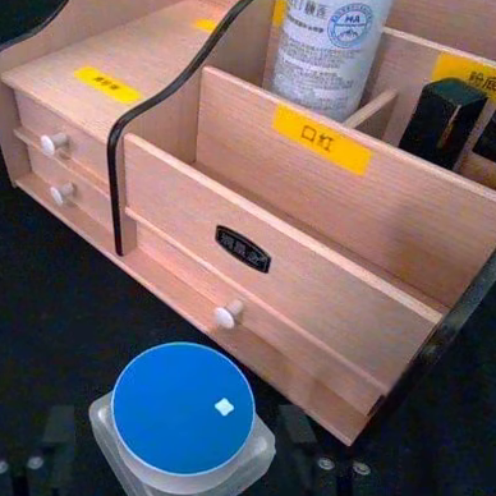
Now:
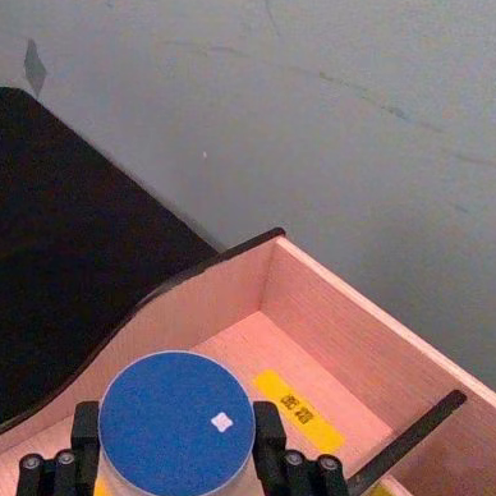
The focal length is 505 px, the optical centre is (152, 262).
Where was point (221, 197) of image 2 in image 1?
out of view
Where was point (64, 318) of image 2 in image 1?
hidden
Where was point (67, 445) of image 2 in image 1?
[64, 58]
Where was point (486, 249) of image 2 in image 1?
out of view
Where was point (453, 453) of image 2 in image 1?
hidden
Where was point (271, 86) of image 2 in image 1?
out of view
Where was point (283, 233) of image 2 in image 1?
out of view
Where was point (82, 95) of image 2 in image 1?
out of view
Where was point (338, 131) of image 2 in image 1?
out of view
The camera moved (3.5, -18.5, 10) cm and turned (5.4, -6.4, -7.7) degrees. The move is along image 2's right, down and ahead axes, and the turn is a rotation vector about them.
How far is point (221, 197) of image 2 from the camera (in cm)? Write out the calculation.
In image 1: out of view, so can't triangulate
Depth ~ 43.9 cm
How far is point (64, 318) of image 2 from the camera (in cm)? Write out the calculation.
In image 1: hidden, so can't triangulate
Depth ~ 39.9 cm
